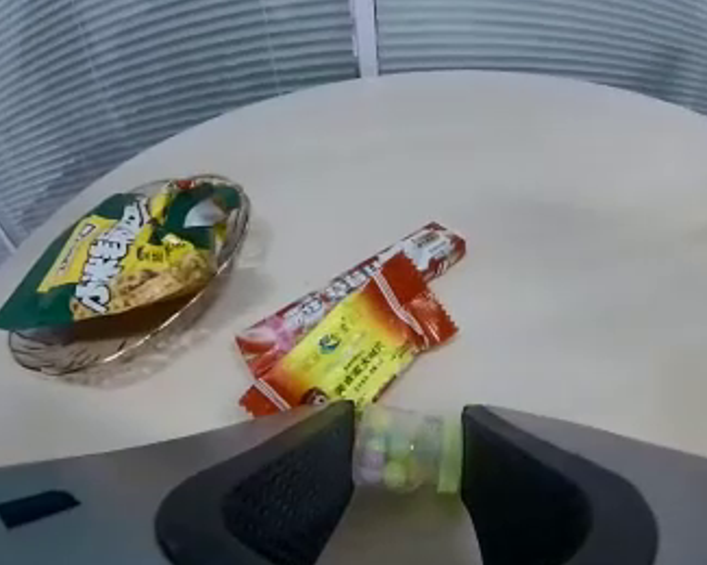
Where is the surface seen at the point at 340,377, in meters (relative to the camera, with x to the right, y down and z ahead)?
(-0.005, 0.036, 0.125)

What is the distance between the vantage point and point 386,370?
0.125 m

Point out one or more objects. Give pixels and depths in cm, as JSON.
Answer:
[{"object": "bowl", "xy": [170, 320], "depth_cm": 14.3}, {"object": "red packets", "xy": [355, 320], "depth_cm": 13.5}]

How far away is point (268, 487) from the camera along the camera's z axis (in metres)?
0.071

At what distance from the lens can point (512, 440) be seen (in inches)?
2.98

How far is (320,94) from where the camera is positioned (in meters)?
0.432

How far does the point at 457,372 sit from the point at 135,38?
73.2 cm

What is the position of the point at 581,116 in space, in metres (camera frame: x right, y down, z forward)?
(0.269, -0.196, 0.300)

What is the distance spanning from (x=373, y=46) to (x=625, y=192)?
495 mm

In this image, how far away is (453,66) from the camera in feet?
1.722

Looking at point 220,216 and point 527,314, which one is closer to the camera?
point 527,314

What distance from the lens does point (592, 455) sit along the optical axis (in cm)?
6.1

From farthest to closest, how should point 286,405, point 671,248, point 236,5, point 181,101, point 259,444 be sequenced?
point 181,101 > point 236,5 > point 671,248 > point 286,405 > point 259,444

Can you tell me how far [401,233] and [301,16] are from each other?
0.515 meters

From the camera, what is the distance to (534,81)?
410 millimetres

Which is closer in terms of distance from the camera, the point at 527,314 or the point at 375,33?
the point at 527,314

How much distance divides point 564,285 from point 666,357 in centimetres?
6.1

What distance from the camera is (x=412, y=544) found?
9.0 centimetres
